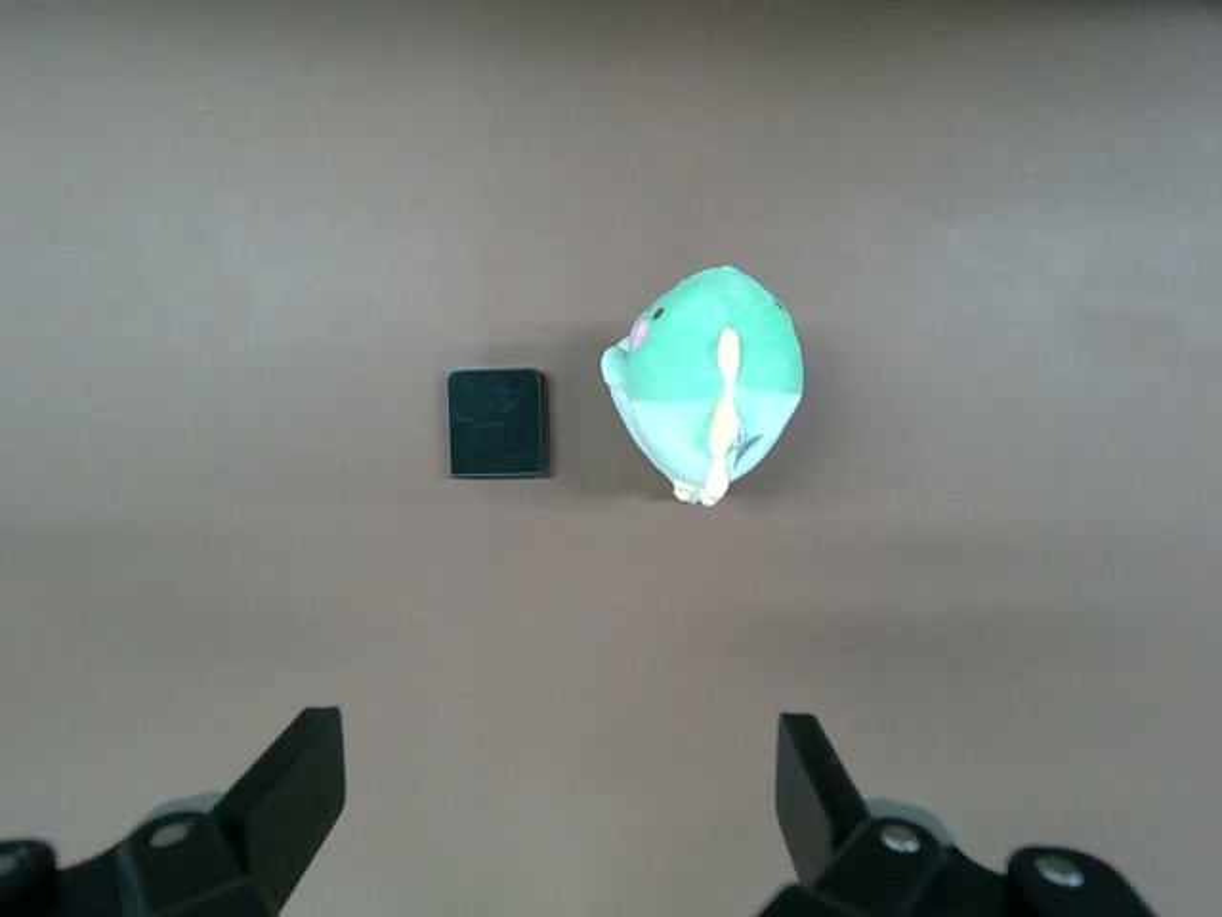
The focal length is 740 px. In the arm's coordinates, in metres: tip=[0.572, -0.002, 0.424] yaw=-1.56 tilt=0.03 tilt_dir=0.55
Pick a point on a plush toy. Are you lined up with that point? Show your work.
Plush toy: at (701, 377)
Where the gripper would land: (604, 486)
Offset right in the picture ≈ 0.058 m
Offset up in the picture ≈ 0.081 m
Picture right, in the arm's axes = (cos(yaw), sin(yaw)) = (cos(-1.56), sin(-1.56)) = (0.011, -1.000)
Picture up, in the arm's axes = (-sin(yaw), cos(yaw)) = (1.000, 0.011)
Move = offset right * picture right + offset up * picture up = 0.058 * (0.011, -1.000) + 0.081 * (1.000, 0.011) = (0.082, -0.057) m
New position = tip + move = (0.572, -0.002) + (0.082, -0.057) = (0.654, -0.059) m
Distance to move = sqrt(0.082^2 + (-0.057)^2) = 0.100 m
Lined up (within 0.02 m)? 0.100 >= 0.02, so no
